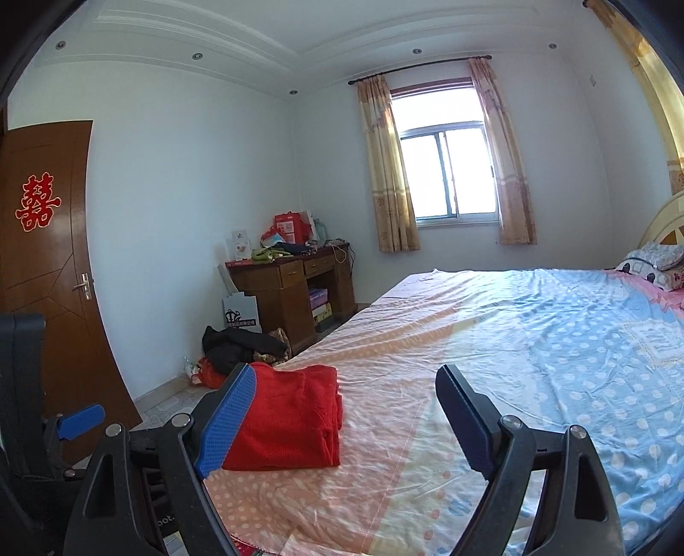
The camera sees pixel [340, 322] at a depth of 100.7 inches.
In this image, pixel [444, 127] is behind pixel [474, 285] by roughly 34.0 inches.
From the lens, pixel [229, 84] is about 70.0 inches away.
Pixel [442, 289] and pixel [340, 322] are 58.9 inches apart.
